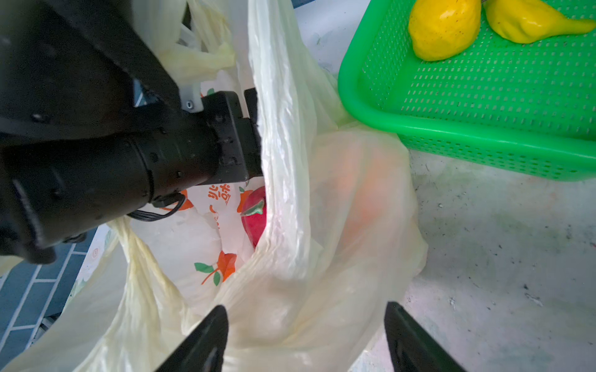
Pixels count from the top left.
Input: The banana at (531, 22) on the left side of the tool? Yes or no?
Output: No
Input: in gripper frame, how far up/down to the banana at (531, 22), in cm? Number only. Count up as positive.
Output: 14.0
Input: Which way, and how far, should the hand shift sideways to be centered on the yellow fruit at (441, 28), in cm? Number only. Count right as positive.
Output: 15.4
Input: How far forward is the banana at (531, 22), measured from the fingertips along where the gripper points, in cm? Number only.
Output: 20.8
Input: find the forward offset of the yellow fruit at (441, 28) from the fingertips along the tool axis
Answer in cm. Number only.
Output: 21.6
